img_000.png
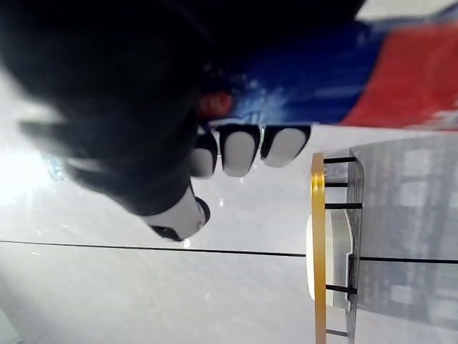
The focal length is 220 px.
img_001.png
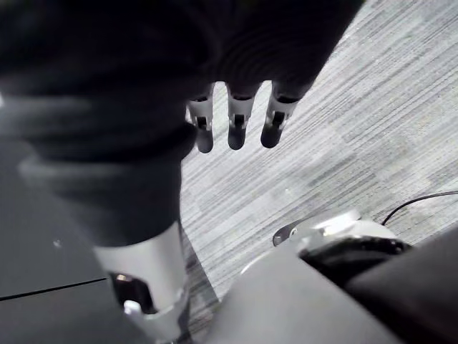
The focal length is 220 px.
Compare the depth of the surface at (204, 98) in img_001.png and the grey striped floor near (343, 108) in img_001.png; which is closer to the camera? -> The surface at (204, 98) in img_001.png
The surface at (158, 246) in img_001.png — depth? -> Approximately 6.3 centimetres
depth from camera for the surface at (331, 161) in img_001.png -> Approximately 57.3 centimetres
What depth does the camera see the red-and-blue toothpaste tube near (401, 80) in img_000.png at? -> Approximately 7.0 centimetres
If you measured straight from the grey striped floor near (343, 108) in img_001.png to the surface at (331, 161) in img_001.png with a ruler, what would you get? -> Approximately 14.8 centimetres
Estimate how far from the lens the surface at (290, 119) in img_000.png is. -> Approximately 9.0 centimetres
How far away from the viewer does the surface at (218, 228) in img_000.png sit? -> Approximately 42.5 centimetres
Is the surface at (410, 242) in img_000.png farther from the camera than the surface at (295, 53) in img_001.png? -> Yes
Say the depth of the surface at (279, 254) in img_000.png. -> Approximately 40.0 centimetres
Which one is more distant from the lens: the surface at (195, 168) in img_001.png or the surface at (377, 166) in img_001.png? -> The surface at (195, 168) in img_001.png
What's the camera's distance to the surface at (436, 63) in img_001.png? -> Approximately 51.7 centimetres
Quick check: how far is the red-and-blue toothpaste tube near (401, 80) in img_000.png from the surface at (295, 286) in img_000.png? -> Approximately 42.5 centimetres
